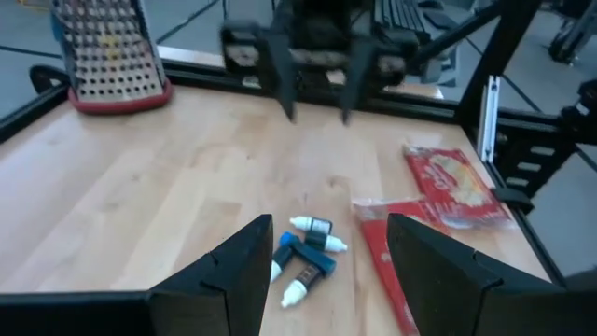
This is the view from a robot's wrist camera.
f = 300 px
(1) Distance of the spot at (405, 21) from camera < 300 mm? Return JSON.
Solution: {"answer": false}
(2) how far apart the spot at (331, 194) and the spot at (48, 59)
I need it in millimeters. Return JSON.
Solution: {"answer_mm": 3128}
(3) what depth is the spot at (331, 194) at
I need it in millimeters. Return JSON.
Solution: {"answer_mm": 412}
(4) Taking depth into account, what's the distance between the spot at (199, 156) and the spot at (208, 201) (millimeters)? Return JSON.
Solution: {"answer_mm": 92}
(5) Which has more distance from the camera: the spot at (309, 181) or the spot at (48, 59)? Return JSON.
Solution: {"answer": "spot at (48, 59)"}
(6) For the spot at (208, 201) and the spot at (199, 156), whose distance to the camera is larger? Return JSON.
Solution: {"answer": "spot at (199, 156)"}
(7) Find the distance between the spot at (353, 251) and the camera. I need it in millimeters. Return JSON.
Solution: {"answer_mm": 345}
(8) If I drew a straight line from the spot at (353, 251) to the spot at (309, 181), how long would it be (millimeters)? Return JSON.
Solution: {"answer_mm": 122}
